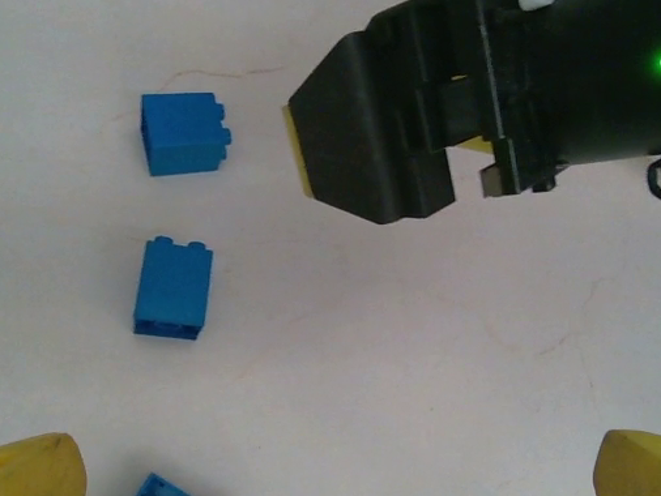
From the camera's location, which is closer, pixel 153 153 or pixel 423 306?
pixel 153 153

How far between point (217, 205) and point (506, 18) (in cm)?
18.8

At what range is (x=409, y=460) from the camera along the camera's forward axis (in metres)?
0.276

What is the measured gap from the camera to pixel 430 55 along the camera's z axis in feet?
0.498

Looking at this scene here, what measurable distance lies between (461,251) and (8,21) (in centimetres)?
30.1

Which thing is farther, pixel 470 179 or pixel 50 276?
pixel 470 179

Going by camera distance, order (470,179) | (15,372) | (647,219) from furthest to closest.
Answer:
(647,219), (470,179), (15,372)

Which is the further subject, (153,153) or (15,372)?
(153,153)

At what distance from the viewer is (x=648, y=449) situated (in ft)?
0.257

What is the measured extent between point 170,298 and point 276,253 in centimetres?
7.7

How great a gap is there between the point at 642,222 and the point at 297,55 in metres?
0.303

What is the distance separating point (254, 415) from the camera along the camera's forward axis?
0.257m

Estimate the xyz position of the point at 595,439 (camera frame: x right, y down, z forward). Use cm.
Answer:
(17.0, 12.3, 32.4)

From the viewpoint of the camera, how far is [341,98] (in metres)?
0.163

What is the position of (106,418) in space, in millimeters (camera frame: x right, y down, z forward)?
(-104, 79, 234)

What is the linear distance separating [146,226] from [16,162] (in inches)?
2.83

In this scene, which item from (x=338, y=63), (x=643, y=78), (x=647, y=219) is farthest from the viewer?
(x=647, y=219)

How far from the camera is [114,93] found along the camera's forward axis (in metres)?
0.296

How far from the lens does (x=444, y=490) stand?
277 millimetres

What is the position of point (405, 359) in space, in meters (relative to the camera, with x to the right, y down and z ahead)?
(0.044, 0.065, 0.298)

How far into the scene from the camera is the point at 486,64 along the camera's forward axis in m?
0.143

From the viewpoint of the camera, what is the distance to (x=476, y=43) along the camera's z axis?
143 mm

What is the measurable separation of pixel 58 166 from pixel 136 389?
0.124 metres
